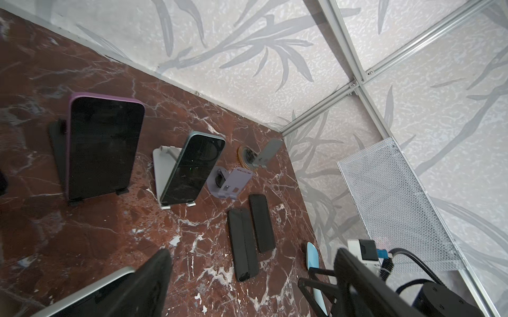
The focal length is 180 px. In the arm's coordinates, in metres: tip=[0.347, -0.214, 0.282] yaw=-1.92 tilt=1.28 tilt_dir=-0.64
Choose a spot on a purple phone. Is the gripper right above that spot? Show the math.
Purple phone: at (101, 145)
Spot straight below the gripper: (109, 296)
Offset right in the picture ≈ -0.092 m
Offset up in the picture ≈ 0.131 m
Picture right, in the arm's axes = (cos(yaw), sin(yaw)) = (cos(-1.92), sin(-1.92)) = (-0.342, -0.940)
Picture up, in the arm's axes = (-sin(yaw), cos(yaw)) = (0.940, -0.342)
Move = offset right × picture right + offset up × picture up = -0.092 × (-0.342, -0.940) + 0.131 × (0.940, -0.342) = (0.155, 0.042) m
Goal = tip + move = (0.347, -0.214) + (0.155, 0.042) = (0.502, -0.172) m
Distance to move = √(0.155² + 0.042²) = 0.161 m
Lined up (within 0.02 m)? 0.161 ≥ 0.02, so no
